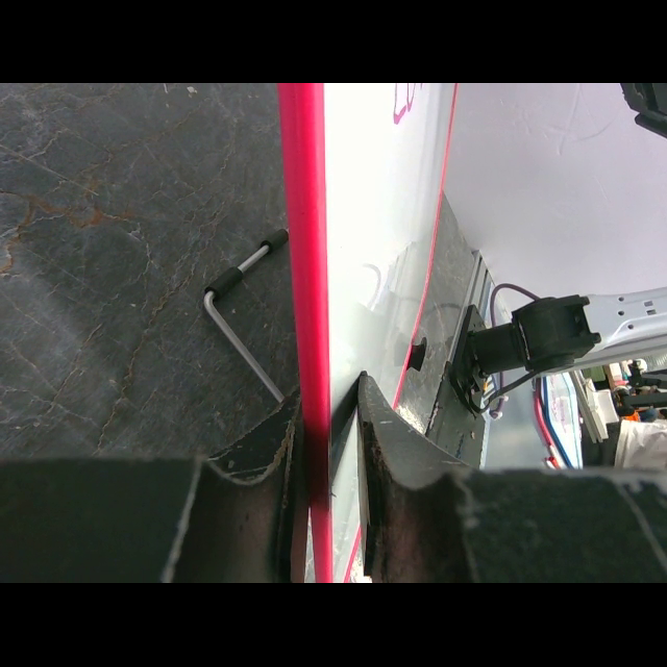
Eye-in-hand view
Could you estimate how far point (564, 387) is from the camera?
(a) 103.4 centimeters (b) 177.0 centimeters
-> (a) 103.4 centimeters
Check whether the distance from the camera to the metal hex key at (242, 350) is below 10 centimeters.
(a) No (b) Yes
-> (a) No
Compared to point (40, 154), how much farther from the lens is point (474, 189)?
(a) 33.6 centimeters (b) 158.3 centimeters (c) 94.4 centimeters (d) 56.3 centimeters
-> (d) 56.3 centimeters
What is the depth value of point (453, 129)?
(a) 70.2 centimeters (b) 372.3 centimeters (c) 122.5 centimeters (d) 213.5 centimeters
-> (a) 70.2 centimeters
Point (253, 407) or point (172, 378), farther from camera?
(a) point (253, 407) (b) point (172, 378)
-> (a) point (253, 407)
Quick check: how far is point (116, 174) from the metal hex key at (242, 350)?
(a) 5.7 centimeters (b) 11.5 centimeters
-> (b) 11.5 centimeters
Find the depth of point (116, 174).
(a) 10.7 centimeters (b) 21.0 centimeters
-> (b) 21.0 centimeters
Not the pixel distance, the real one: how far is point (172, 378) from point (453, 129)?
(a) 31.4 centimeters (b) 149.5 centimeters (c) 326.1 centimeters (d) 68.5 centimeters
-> (d) 68.5 centimeters
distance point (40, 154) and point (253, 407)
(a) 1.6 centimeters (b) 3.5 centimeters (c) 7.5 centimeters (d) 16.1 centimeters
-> (d) 16.1 centimeters
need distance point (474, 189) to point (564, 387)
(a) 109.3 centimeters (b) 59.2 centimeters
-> (b) 59.2 centimeters
